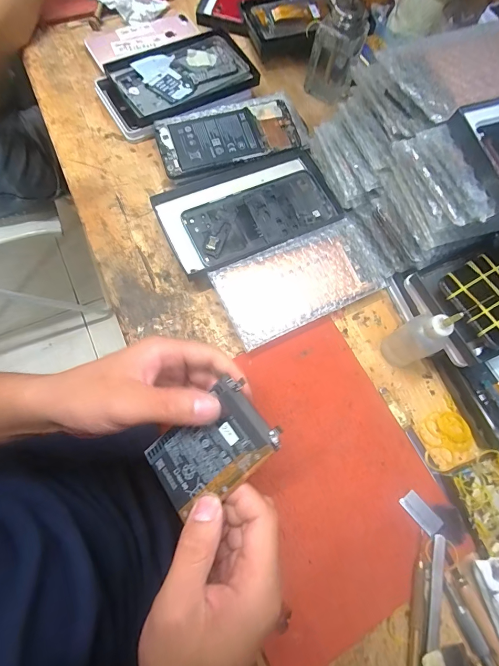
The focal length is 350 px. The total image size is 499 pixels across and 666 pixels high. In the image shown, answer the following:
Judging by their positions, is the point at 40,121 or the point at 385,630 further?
the point at 40,121

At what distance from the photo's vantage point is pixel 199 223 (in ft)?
1.248

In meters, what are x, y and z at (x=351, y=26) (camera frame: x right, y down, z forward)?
(0.119, -0.356, 0.406)

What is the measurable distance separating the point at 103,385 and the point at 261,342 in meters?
0.157

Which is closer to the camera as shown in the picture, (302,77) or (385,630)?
(385,630)

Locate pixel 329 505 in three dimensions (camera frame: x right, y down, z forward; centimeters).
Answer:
(7.2, 15.4, 31.2)

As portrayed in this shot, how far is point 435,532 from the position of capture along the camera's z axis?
1.020 ft

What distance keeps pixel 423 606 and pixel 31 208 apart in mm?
837

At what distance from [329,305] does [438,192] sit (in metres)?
0.136

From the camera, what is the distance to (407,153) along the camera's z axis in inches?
11.80

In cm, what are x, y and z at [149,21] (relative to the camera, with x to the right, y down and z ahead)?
(-14.0, -43.9, 49.2)

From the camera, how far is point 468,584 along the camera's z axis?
0.300 meters

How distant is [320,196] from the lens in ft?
1.322

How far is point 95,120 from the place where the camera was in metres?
0.440

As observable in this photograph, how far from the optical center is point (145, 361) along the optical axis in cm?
25.2

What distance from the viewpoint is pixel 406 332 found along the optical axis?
32.7cm

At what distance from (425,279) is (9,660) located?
0.444 meters

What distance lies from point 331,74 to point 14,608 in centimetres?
64.4

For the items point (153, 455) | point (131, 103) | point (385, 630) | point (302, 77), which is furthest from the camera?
point (302, 77)

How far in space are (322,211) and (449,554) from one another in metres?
0.357

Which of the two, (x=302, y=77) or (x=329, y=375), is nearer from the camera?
(x=329, y=375)

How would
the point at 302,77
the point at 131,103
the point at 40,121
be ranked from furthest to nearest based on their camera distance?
1. the point at 40,121
2. the point at 302,77
3. the point at 131,103

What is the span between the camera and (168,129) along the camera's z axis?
16.12 inches
